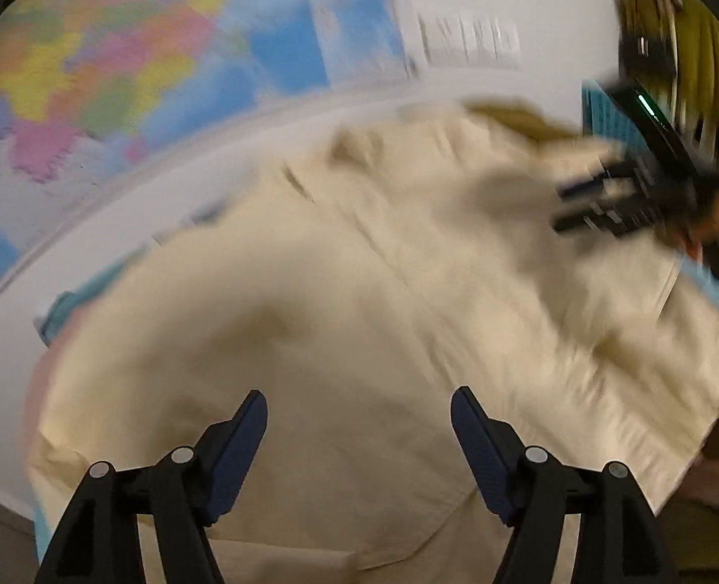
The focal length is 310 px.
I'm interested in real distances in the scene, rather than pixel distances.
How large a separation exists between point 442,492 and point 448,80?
0.552 metres

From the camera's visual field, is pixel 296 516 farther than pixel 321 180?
No

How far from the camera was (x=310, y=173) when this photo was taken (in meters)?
0.371

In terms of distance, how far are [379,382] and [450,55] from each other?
50.8 centimetres

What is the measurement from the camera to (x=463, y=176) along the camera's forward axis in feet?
1.112

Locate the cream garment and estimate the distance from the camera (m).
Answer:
(355, 319), 0.235 m

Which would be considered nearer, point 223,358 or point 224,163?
point 223,358

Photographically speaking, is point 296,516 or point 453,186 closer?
point 296,516

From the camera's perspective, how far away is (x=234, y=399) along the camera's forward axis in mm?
196

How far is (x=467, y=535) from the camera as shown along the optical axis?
13.2cm

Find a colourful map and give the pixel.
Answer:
(102,67)

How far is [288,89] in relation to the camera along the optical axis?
0.336 metres

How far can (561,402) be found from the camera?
0.608 feet

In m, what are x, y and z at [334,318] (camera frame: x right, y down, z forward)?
(-0.019, 0.020, 0.237)

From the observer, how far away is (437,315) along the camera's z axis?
232mm

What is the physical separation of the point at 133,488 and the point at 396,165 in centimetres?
37.4

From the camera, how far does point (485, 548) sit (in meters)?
0.124

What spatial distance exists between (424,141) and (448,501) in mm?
365

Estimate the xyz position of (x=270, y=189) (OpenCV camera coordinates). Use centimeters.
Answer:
(-10.7, -12.5, 35.1)
